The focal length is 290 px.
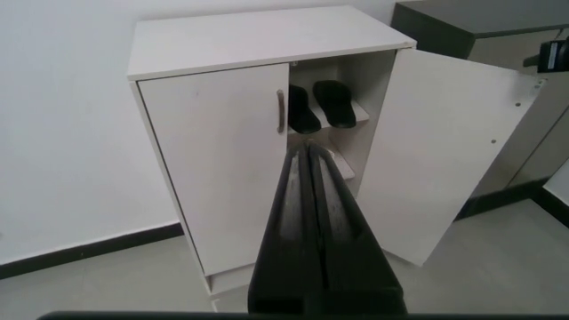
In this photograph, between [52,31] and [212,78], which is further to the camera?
[52,31]

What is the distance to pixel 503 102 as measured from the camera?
0.52 m

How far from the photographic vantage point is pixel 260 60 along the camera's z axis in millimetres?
458

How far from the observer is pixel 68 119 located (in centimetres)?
69.5

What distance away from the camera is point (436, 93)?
567 millimetres

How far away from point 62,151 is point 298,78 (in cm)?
64.5

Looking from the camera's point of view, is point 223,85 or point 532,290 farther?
point 532,290

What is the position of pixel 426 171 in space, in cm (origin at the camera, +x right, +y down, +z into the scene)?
(32.8, 1.8, 68.0)

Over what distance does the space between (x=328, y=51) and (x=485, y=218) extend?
3.702ft

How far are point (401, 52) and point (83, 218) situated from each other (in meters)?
0.99

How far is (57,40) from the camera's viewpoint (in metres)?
0.59

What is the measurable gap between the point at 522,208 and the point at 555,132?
16.53 inches

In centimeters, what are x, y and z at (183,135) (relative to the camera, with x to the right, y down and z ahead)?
(-17.4, -4.7, 50.0)

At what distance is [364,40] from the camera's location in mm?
524

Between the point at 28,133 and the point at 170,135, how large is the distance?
0.46 m

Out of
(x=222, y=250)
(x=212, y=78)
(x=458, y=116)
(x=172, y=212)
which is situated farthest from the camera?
(x=172, y=212)

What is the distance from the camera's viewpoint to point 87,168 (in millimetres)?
794

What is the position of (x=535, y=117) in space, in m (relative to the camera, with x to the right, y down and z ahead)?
(0.736, -0.133, 0.856)

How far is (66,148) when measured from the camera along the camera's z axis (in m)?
0.74

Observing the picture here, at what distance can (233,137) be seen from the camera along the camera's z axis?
21.18 inches

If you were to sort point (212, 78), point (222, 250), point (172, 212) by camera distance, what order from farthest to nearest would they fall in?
point (172, 212) > point (222, 250) > point (212, 78)

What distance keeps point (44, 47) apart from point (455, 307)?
4.332 feet

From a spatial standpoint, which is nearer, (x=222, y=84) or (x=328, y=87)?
(x=222, y=84)
